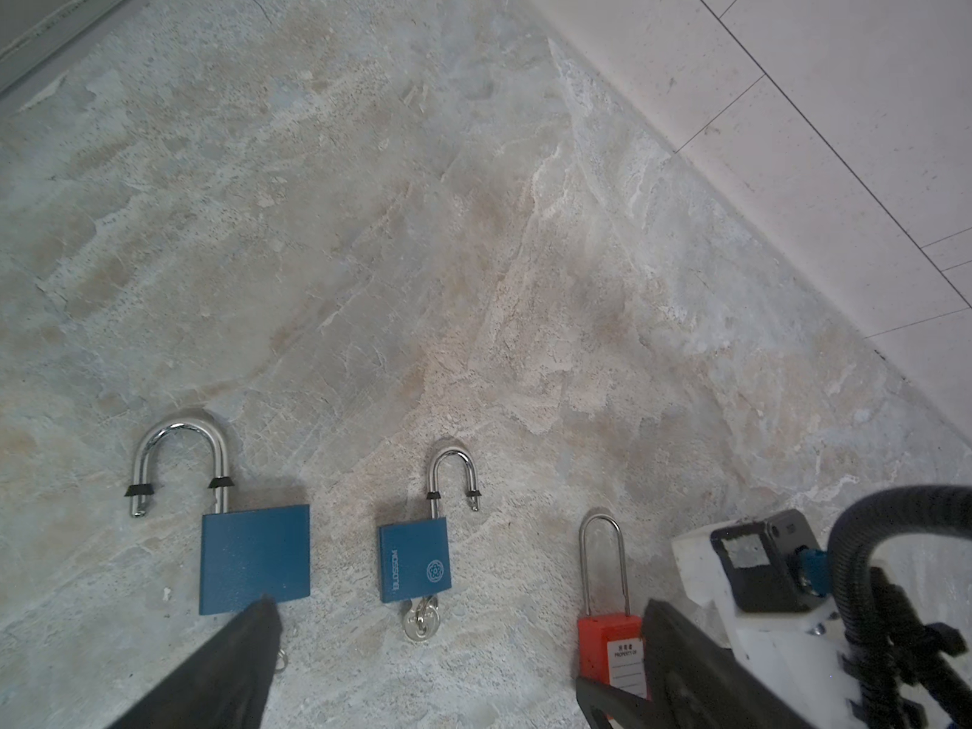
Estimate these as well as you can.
Suppose the smaller blue padlock near (414,542) was accidentally set down in the shackle near (592,517)'s spot. To return it, should it go left or right in this view?
Answer: left
Would denying that the smaller blue padlock near (414,542) is to the right of the shackle near (592,517) be a mistake?
Answer: no
